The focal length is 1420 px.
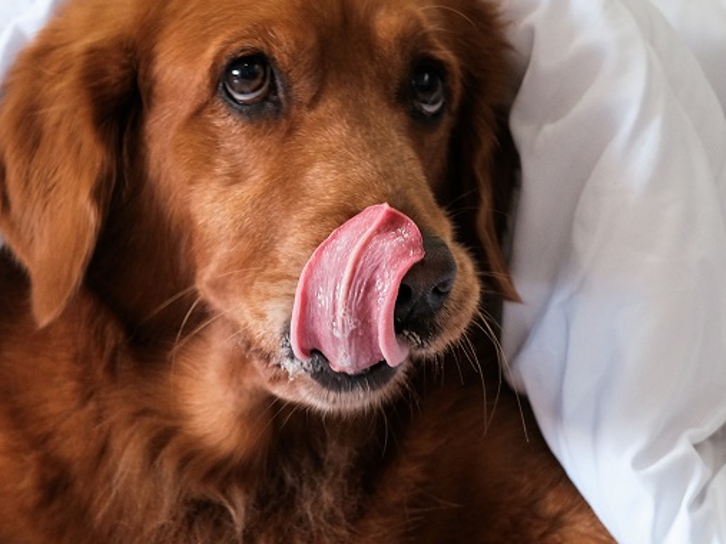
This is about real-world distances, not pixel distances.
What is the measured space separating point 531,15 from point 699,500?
17.9 inches

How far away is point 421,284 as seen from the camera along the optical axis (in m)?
1.07

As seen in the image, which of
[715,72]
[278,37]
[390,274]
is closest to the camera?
[390,274]

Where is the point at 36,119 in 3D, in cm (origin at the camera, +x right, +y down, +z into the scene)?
(-29, -14, 127)

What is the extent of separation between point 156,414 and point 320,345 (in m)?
0.30

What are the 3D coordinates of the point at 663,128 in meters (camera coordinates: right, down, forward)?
(0.26, -0.12, 1.25)

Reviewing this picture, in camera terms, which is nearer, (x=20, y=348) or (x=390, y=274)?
(x=390, y=274)

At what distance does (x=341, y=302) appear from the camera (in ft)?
3.55

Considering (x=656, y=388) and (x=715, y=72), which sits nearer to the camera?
(x=656, y=388)

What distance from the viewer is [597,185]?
1247mm

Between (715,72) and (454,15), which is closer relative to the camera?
(454,15)

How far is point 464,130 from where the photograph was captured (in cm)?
139

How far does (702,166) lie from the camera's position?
1.28 m

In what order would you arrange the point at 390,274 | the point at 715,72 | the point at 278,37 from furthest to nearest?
the point at 715,72 → the point at 278,37 → the point at 390,274

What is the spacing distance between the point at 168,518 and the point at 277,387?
0.20 metres

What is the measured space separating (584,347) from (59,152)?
0.50 m

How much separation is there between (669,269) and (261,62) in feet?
1.30

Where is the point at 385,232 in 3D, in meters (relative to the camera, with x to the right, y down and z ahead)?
(0.02, -0.03, 1.08)

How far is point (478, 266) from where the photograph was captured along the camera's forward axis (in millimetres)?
1346

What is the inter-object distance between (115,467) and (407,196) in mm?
402

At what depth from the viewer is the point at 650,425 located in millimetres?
1183

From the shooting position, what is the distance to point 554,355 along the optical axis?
1.28 metres

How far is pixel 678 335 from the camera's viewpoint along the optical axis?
1.21 m
